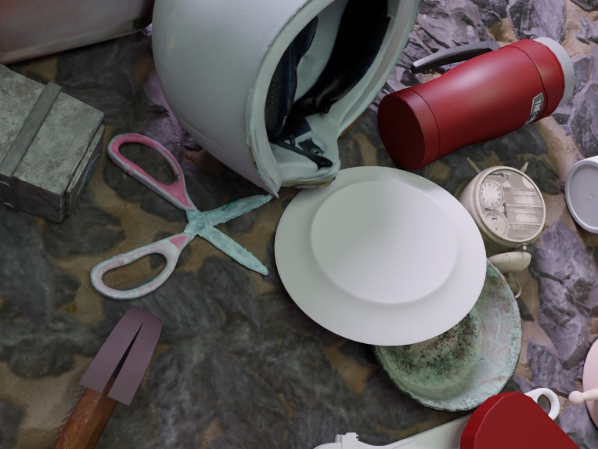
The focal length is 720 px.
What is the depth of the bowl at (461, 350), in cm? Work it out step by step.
Edge pixels: (393, 384), (514, 295)
Real size parallel to the image plane: about 13.8 cm
Size in pixels = sqrt((514 - 393)^2 + (384 - 295)^2) = 150 px
Depth = focal length * real size / size in pixels = 720 * 13.8 / 150 = 66.2 cm
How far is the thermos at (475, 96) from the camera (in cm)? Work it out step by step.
Edge pixels: (381, 138), (571, 62)
Real size parallel to the image plane: about 20.6 cm
Size in pixels = sqrt((571 - 381)^2 + (138 - 62)^2) = 205 px
Depth = focal length * real size / size in pixels = 720 * 20.6 / 205 = 72.4 cm
